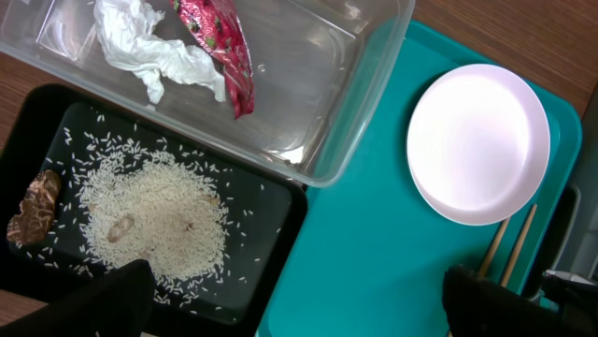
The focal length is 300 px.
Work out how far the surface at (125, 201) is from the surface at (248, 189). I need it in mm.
125
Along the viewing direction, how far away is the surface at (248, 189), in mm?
331
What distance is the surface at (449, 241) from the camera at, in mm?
374
